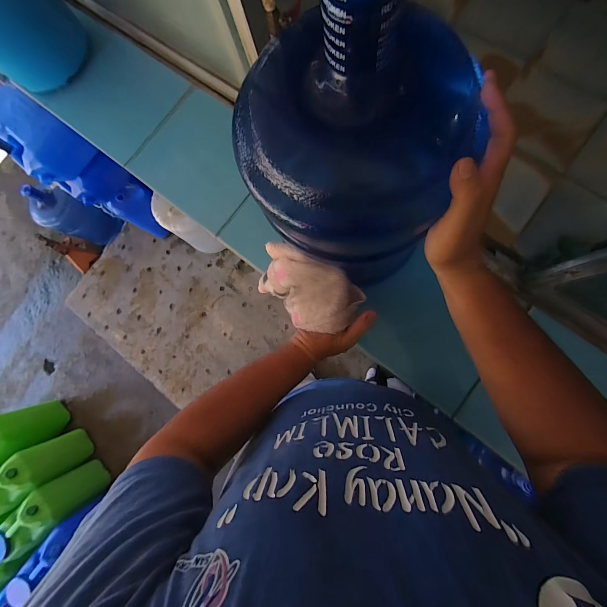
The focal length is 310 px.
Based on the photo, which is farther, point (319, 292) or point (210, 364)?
point (210, 364)

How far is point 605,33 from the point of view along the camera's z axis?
0.670m

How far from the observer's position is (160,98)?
3.090 feet

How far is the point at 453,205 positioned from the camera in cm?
28.1

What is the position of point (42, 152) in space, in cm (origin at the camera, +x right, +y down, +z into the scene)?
(-86.7, -50.3, 101.9)

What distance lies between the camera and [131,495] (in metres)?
0.311

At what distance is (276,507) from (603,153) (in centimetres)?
92.4

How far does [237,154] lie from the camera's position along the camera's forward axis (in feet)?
1.044

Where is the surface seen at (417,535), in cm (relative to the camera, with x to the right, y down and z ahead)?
(7.8, 15.8, 22.1)

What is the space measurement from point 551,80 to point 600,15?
156mm

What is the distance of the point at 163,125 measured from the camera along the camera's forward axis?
2.491 ft

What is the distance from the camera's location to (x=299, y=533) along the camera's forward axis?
0.219 metres

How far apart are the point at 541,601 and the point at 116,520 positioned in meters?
0.313

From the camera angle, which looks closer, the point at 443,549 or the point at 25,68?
the point at 443,549

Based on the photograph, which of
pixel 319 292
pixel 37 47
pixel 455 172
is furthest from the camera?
pixel 37 47

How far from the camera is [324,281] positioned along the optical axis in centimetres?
42.9

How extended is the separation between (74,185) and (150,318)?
72.5cm

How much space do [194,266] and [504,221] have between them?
1.457 meters

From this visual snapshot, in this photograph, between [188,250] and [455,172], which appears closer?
[455,172]

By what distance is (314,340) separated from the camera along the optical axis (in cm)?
51.8

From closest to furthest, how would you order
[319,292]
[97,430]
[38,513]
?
1. [319,292]
2. [38,513]
3. [97,430]

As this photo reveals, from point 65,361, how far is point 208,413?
1.946 m

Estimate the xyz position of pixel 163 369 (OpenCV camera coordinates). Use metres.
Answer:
(-0.722, 0.330, 1.628)
